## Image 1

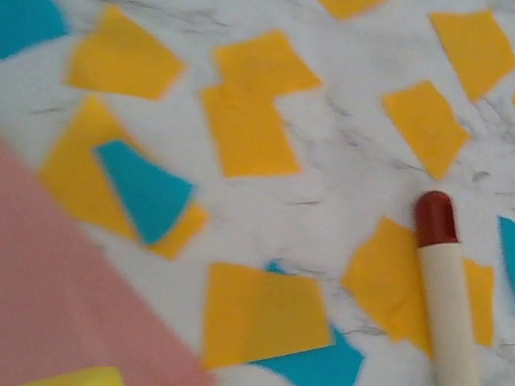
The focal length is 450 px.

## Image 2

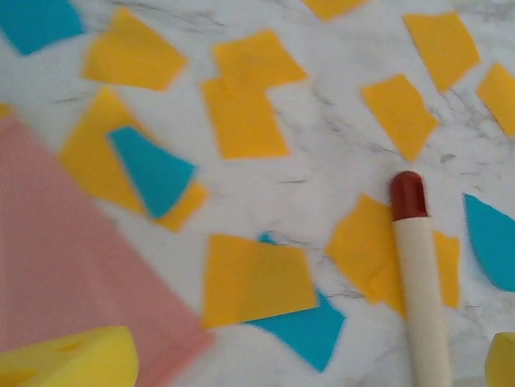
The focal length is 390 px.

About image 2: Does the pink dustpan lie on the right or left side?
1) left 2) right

1) left

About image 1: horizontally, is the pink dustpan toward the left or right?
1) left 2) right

1) left

